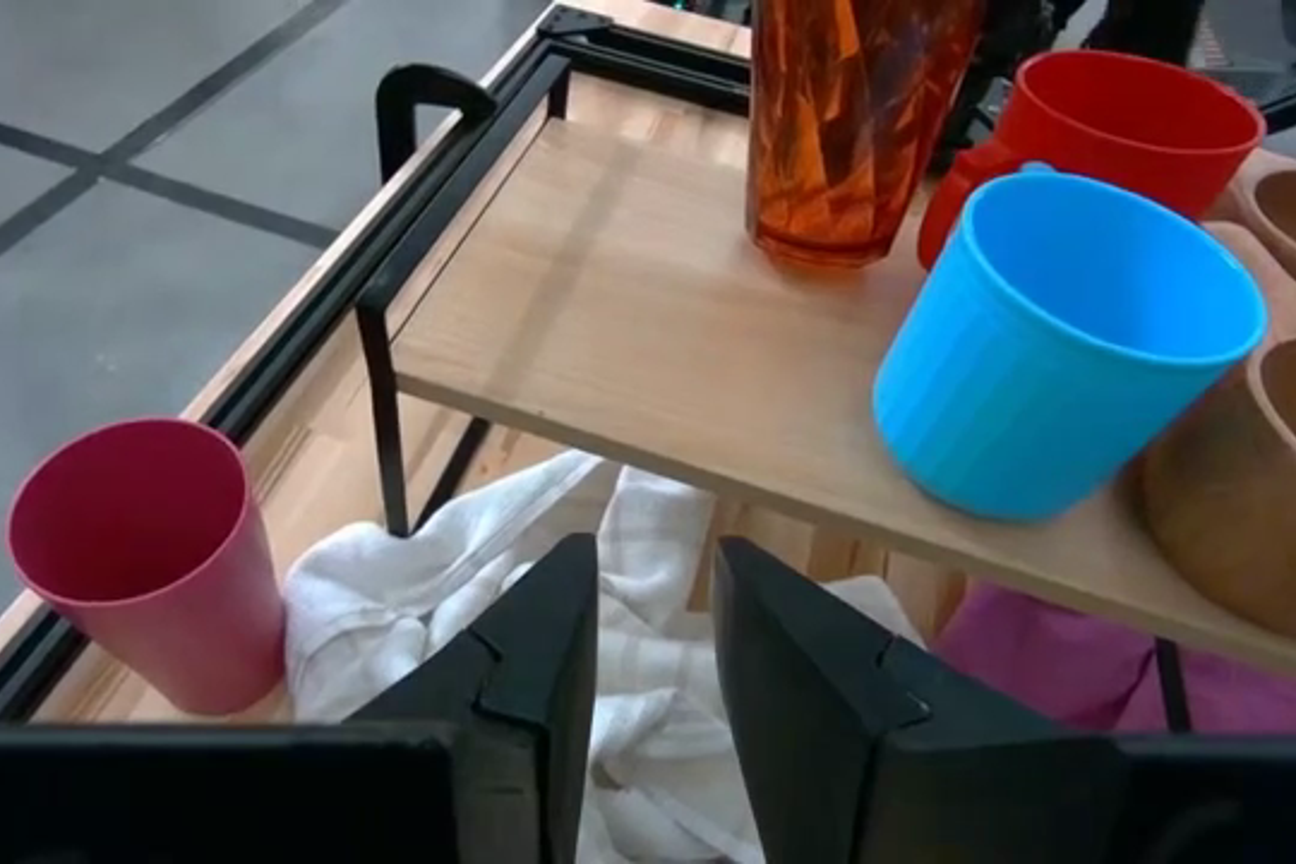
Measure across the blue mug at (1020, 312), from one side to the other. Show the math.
Physical span ≈ 8.3 cm
Opposite edges: (950, 237), (1143, 444)
Span in the image = √((1143 - 950)² + (444 - 237)²) = 283 px
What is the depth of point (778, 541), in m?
0.436
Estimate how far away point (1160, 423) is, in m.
0.223
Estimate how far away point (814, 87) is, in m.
0.282
